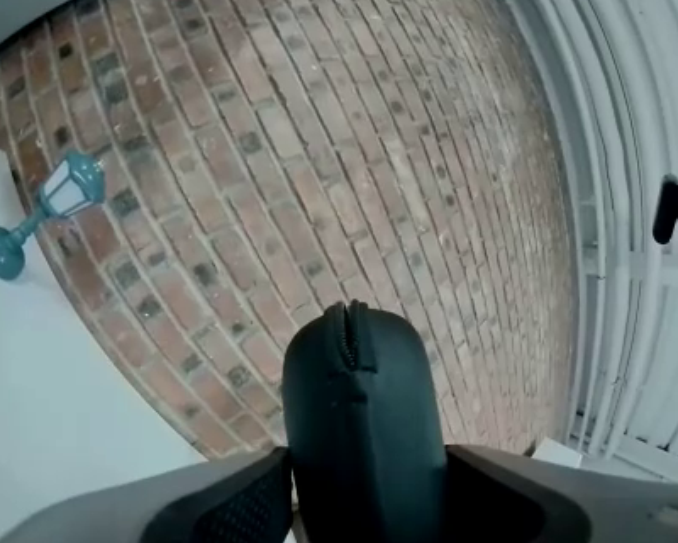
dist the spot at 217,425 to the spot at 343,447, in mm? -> 498 mm
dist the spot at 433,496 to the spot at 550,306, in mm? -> 1348 mm
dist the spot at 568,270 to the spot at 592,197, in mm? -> 447 mm
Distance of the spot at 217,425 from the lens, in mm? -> 432 mm
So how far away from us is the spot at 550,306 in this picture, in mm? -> 993 mm
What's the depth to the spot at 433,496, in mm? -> 67 mm
